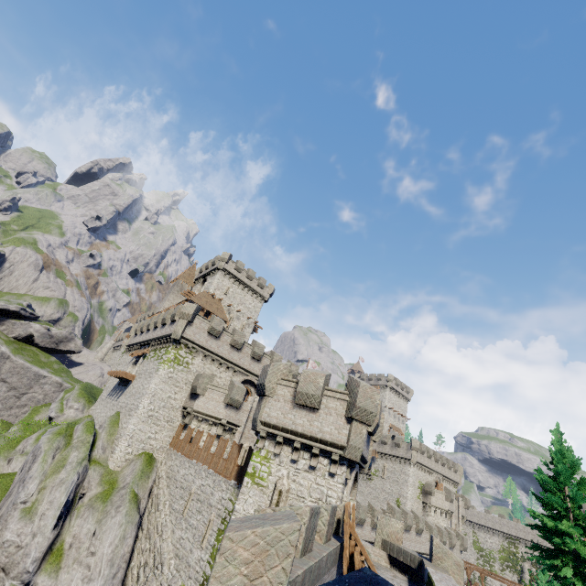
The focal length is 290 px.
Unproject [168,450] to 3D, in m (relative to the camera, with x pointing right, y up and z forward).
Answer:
(-11.31, -14.31, 26.70)

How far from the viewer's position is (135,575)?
19.3 m

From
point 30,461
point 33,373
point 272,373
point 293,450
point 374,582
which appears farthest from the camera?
point 33,373

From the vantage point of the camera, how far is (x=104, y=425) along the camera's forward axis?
27062 mm

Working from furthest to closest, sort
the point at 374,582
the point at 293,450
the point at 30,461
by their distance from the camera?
the point at 30,461, the point at 293,450, the point at 374,582

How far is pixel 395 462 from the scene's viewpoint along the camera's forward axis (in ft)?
187

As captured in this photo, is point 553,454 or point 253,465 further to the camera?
point 553,454

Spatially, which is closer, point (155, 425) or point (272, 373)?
point (272, 373)

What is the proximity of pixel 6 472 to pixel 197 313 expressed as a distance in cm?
2303

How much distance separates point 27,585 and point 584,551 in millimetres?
33538

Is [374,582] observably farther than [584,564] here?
No

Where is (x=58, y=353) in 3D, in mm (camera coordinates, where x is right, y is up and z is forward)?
(-51901, -13456, 64750)

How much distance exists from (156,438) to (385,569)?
2096 centimetres

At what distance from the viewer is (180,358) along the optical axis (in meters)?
29.4

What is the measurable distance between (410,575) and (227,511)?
1015 centimetres

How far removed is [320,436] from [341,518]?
3474 mm

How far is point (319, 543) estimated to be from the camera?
30.0ft

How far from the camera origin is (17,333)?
5328 centimetres

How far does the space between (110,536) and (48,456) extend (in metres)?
7.37

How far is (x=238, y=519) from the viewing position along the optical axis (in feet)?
19.5

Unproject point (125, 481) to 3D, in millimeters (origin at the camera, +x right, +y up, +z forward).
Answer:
(-13099, -14750, 22969)

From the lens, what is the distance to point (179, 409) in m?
28.3

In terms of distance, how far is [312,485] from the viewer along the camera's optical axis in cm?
1406
